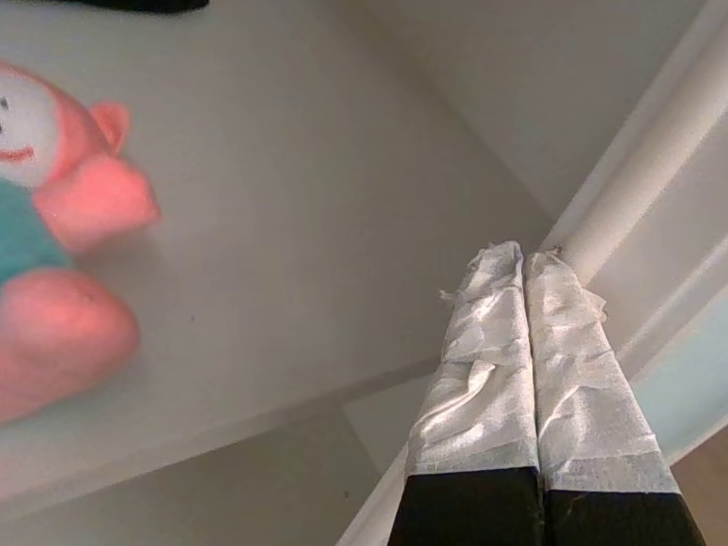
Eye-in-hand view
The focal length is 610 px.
Prompt: I want to know how far the surface at (246, 198) is from the camera.
A. 42.5 cm
B. 19.4 cm
C. 93.3 cm
D. 8.8 cm
Response: A.

Prompt: Say which is nearer to the lens: the surface at (487, 36) or the surface at (300, 274).
A. the surface at (300, 274)
B. the surface at (487, 36)
Response: A.

Prompt: For the surface at (294, 275) and the surface at (456, 7), whose distance to the camera is larger?
A. the surface at (456, 7)
B. the surface at (294, 275)
Response: A.

Prompt: How far does the surface at (319, 227) lie from the point of view of this shot?
A. 13.0 cm
B. 23.5 cm
C. 7.2 cm
D. 42.4 cm
Response: D.

